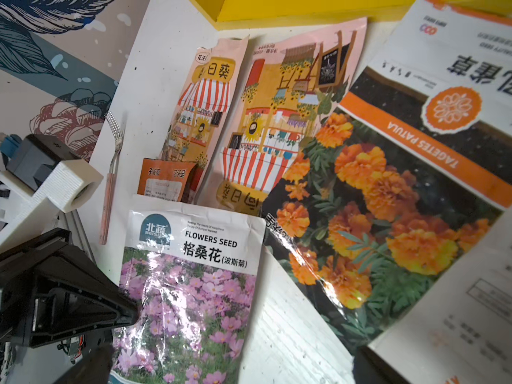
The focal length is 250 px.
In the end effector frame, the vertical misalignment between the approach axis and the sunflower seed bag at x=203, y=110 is 0.063m up.
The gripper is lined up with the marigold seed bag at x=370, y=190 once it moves 0.087m right and 0.033m up.
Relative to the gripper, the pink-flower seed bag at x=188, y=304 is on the left.
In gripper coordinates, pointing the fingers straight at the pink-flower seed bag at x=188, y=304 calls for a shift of 0.033m left and 0.059m down.
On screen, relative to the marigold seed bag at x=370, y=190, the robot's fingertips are lower.
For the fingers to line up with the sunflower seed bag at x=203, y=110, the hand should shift 0.032m left.
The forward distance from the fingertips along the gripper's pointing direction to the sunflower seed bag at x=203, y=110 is 0.244m.
